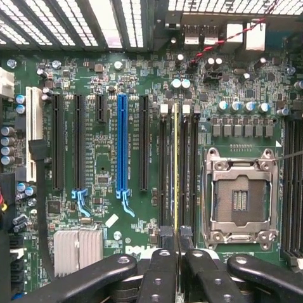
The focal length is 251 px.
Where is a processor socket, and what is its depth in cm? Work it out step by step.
Pixel: (239, 196)
Edges: (238, 242), (240, 158)
Size in the image = √((240 − 238)² + (242 − 158)²) = 84 px
True size ≈ 8.4 cm
Distance = focal length × true size ÷ size in the image = 251 × 8.4 ÷ 84 = 25.1 cm
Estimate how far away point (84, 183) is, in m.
0.242
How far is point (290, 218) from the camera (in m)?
0.254
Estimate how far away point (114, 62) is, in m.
0.242
